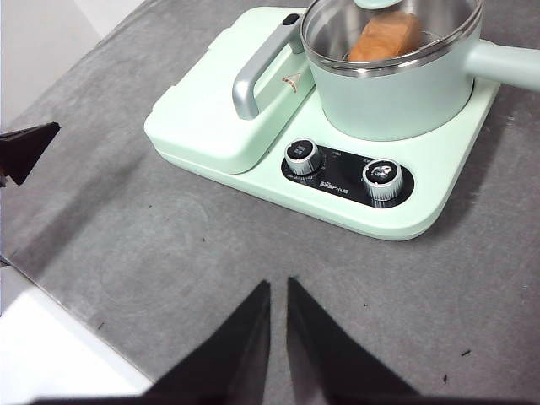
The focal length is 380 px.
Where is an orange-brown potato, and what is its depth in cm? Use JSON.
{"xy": [387, 35], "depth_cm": 33.3}
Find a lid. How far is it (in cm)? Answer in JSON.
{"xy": [333, 29], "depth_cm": 38.0}
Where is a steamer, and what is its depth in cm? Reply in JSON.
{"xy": [396, 94], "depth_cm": 32.7}
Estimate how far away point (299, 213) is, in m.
0.426
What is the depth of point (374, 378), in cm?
7.1
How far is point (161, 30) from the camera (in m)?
0.797
